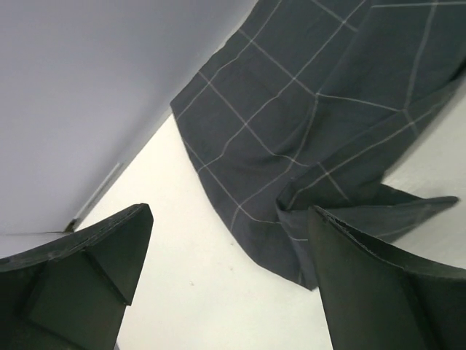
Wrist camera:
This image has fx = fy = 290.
From the hand's current position, the fabric near <296, 117> is to the right.
Along where the gripper points, the separation between its tips and the fabric near <296, 117> is 21 centimeters.
